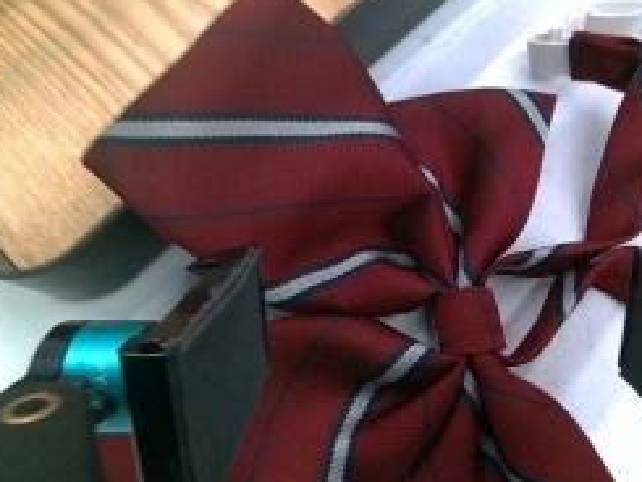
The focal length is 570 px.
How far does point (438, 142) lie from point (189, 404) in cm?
10.1

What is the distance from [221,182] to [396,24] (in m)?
0.07

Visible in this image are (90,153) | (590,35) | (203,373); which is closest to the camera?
(203,373)

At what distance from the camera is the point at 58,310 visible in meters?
0.15

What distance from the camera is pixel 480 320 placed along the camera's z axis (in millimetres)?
126

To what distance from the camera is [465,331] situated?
12.7 cm

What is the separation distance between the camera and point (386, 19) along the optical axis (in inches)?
5.94

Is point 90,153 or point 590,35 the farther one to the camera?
point 590,35

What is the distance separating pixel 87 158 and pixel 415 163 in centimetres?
7.2

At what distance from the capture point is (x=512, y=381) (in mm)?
121

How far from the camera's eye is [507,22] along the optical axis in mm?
167

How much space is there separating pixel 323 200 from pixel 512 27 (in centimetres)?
8.6

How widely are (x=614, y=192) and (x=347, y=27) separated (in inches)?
3.09

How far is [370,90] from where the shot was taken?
5.43 inches

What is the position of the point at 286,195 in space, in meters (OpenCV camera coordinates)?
(-0.007, -0.010, 0.130)

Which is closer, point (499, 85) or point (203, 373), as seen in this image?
point (203, 373)

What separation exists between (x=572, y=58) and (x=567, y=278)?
0.204ft

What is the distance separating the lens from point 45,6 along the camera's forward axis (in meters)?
0.17

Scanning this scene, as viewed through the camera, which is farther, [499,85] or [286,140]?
[499,85]

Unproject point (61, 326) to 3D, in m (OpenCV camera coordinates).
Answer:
(-0.036, 0.012, 0.085)

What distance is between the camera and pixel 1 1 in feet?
0.55

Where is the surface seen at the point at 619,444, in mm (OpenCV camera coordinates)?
(73, 50, 129)

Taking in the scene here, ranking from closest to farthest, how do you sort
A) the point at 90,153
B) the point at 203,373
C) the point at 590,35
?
1. the point at 203,373
2. the point at 90,153
3. the point at 590,35
